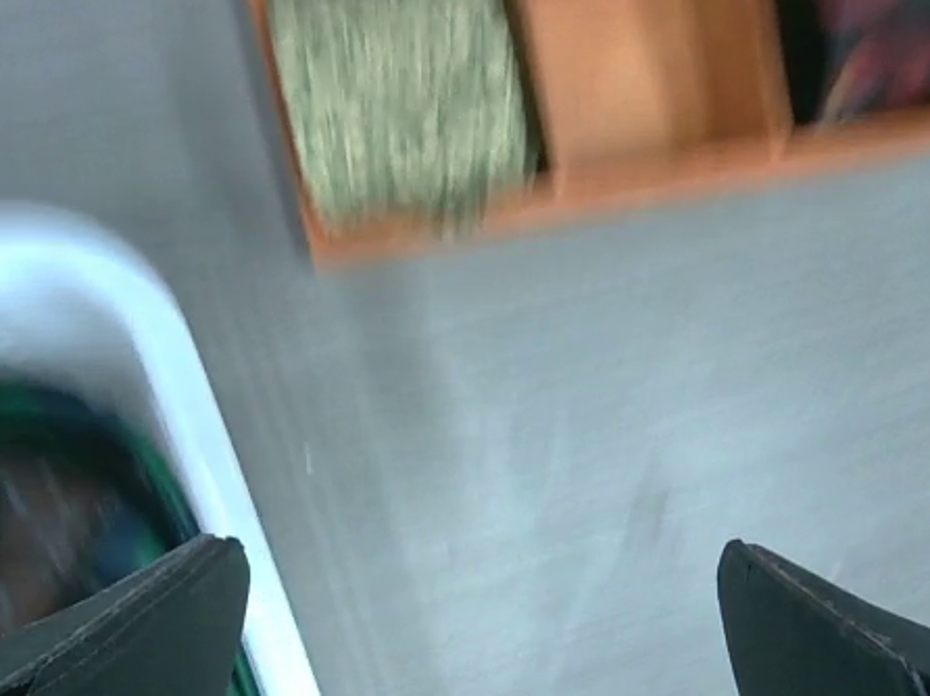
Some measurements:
[request] How far would the fingers have to move in a straight line to touch the orange wooden tray near 649,48 in inches? Just the number.
[reply] 10.4
